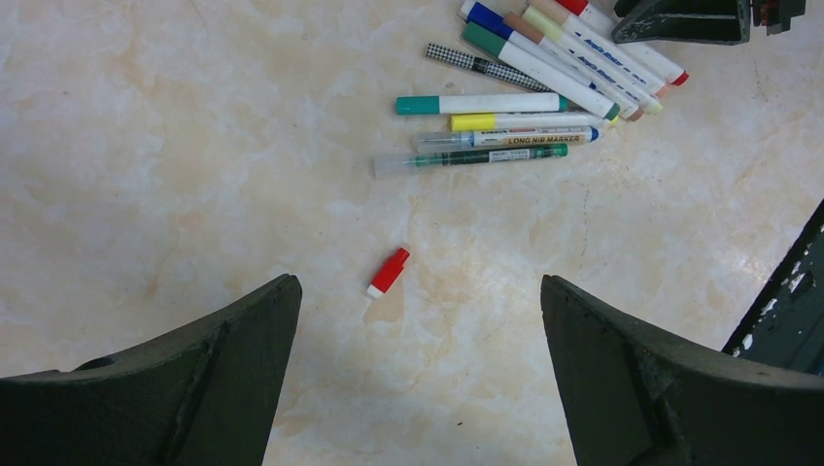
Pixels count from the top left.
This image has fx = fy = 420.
Input: how far is the red cap at (390, 271) in front of gripper along the direction its pointing
A: 2 in
B: 4 in
C: 17 in
D: 8 in
Output: B
Input: From fingertips to the yellow cap at (476, 121), what's the distance?
A: 30 in
B: 15 in
C: 7 in
Output: C
Input: Does the red cap at (390, 271) appear on the left or right relative to the tool tip?
A: left
B: right
Output: A
Input: Estimate how much forward motion is left before the fingertips draw level with the teal cap at (416, 104).
A: 29 in
B: 14 in
C: 60 in
D: 7 in
Output: D
